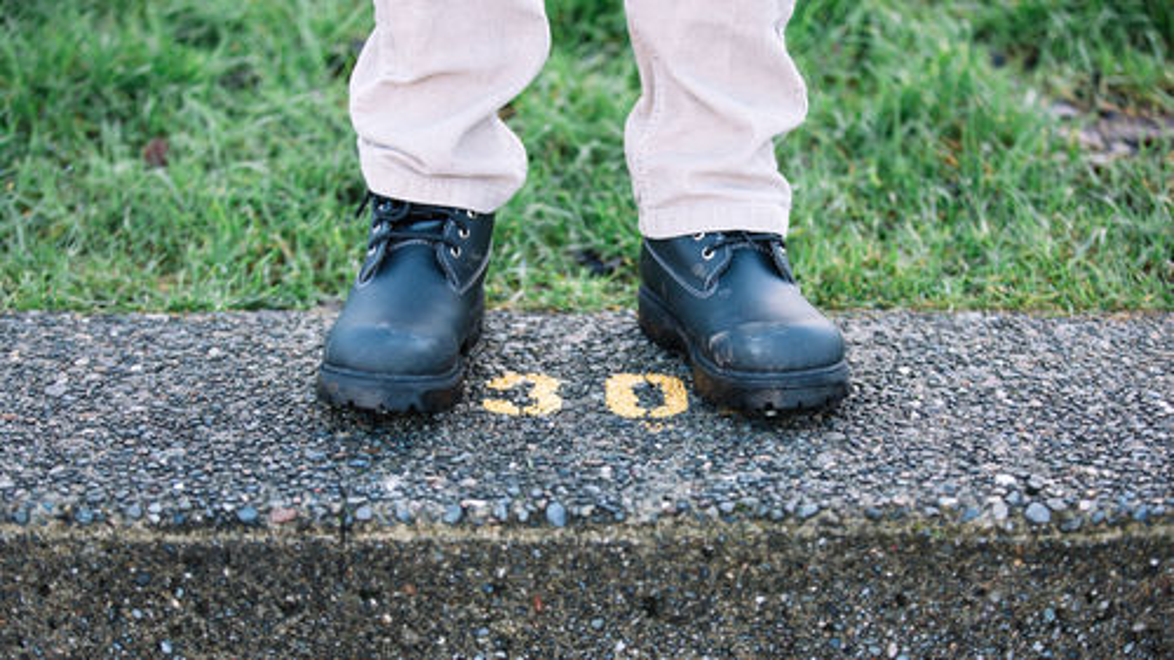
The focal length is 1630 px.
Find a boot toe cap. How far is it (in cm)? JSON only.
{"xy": [778, 346], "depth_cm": 119.4}
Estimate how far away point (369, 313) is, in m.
1.204
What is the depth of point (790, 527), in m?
1.123
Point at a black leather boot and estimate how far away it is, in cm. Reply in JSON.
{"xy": [409, 311], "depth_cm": 120.9}
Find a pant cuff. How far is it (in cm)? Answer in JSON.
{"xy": [433, 186], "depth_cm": 124.9}
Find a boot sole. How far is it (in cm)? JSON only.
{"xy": [743, 381], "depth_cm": 120.2}
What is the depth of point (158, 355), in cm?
133.2
